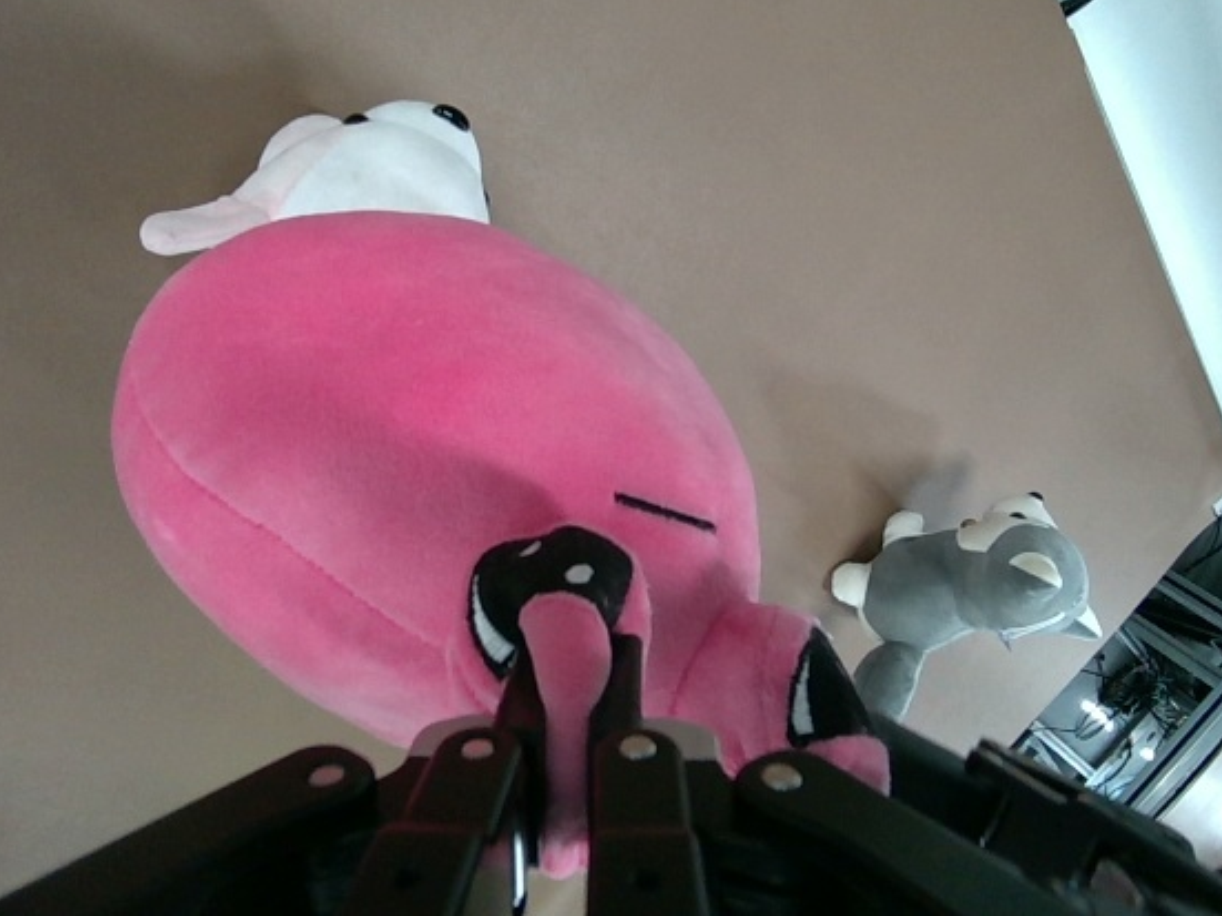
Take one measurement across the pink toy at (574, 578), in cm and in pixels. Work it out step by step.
Real size ≈ 18.7 cm
Endpoints: (169, 283), (809, 749)
Size in pixels = √((809 − 169)² + (749 − 283)²) = 792 px
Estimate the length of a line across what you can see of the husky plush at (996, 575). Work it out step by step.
Real size ≈ 19.0 cm
Endpoints: (865, 628), (1071, 545)
Size in pixels = √((1071 − 865)² + (628 − 545)²) = 222 px
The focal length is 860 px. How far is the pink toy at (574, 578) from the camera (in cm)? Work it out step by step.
Depth = focal length × real size / size in pixels = 860 × 18.7 / 792 = 20.3 cm
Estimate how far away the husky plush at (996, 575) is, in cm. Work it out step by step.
Depth = focal length × real size / size in pixels = 860 × 19.0 / 222 = 73.6 cm
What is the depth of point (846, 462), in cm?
73.8
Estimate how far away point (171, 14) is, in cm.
40.1
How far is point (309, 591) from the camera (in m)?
0.184
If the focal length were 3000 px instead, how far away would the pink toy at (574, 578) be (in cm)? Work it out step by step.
Depth = focal length × real size / size in pixels = 3000 × 18.7 / 792 = 70.8 cm
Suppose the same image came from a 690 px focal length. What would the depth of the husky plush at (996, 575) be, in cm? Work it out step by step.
Depth = focal length × real size / size in pixels = 690 × 19.0 / 222 = 59.1 cm
